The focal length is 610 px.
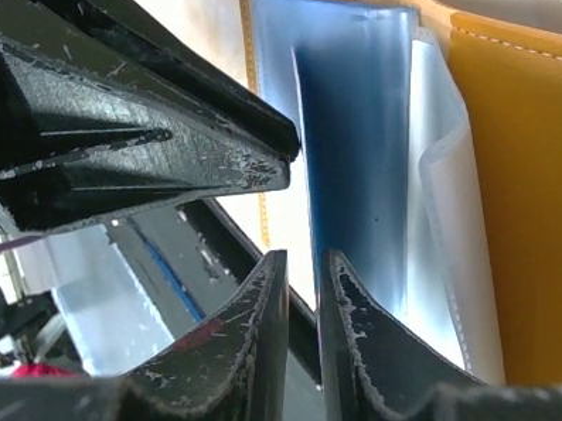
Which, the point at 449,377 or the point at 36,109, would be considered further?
the point at 36,109

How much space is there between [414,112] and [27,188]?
10.9cm

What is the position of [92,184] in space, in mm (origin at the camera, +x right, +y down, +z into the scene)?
(-54, -8, 181)

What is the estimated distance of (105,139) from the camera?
165 mm

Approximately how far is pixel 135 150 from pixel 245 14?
0.066 m

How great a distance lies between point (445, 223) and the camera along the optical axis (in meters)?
0.123

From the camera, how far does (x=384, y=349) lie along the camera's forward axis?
8.6 cm

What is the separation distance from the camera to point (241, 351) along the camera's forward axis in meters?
0.087

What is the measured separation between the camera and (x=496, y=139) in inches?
4.88

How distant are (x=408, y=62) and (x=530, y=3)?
32 millimetres

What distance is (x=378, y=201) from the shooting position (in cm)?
16.3

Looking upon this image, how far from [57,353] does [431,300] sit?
10.575ft

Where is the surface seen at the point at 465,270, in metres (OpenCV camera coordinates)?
(0.039, 0.013, 0.127)

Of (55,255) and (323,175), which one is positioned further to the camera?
(55,255)

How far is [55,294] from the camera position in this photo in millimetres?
957

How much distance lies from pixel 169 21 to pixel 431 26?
6.51 inches

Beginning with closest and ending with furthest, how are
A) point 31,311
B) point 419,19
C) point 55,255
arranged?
1. point 419,19
2. point 55,255
3. point 31,311

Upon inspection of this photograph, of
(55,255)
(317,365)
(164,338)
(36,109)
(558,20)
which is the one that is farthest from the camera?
(55,255)

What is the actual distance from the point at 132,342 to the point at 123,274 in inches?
3.74

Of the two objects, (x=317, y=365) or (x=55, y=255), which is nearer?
(x=317, y=365)

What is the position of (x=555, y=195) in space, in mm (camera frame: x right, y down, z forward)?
(54, -3, 116)

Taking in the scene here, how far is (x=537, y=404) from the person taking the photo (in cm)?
3.3

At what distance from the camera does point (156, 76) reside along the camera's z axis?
0.157 metres
